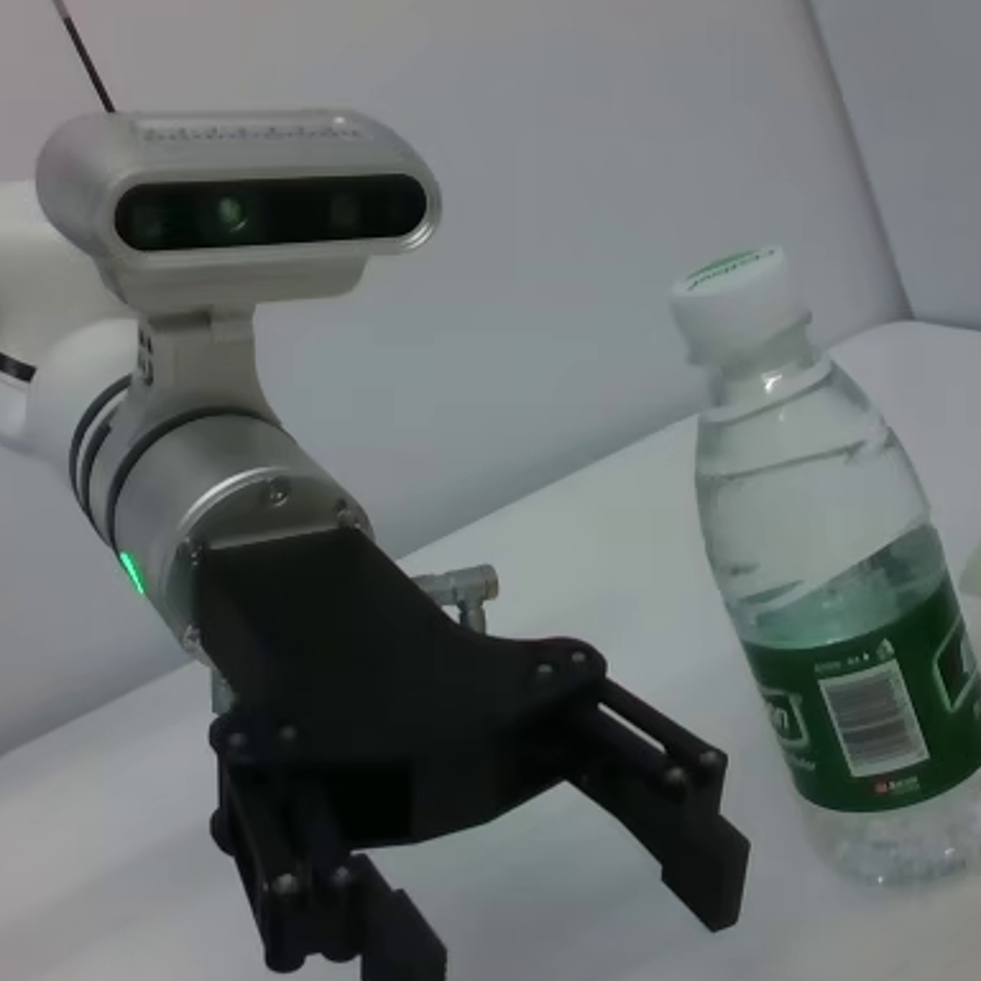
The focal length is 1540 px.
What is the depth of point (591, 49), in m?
0.827
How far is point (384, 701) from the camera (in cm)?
30.5
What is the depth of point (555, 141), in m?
0.835
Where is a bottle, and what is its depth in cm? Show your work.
Location: (813, 512)
Edge pixels: (731, 256), (927, 877)
Apparent size = √((927 - 731)² + (877 - 256)²) = 651 px
True size ≈ 17.9 cm
Distance = focal length · true size / apparent size = 1540 · 17.9 / 651 = 42.3 cm
